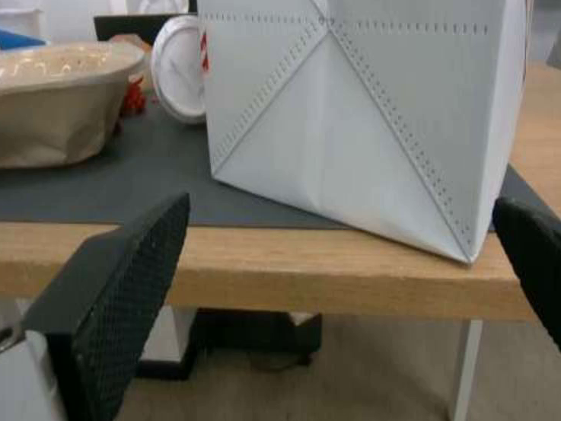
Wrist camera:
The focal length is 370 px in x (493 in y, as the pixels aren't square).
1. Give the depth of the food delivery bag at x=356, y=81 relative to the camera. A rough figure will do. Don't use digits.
twenty centimetres
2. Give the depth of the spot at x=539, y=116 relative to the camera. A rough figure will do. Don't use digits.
thirty-six centimetres
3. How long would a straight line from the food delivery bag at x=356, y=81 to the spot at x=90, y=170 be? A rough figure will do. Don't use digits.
twenty-four centimetres
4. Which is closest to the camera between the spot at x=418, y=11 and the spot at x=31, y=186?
the spot at x=418, y=11
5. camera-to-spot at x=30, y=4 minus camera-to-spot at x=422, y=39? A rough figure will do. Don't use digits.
sixty-seven centimetres
